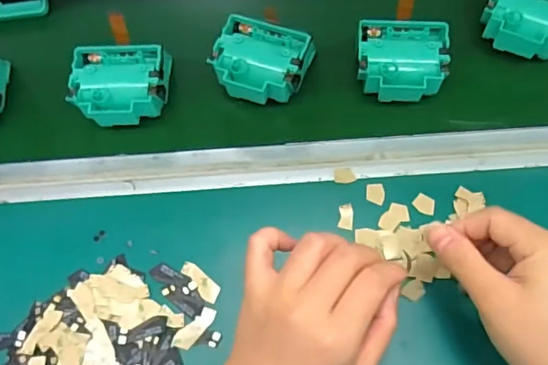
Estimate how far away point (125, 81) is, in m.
0.423
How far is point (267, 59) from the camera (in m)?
0.426
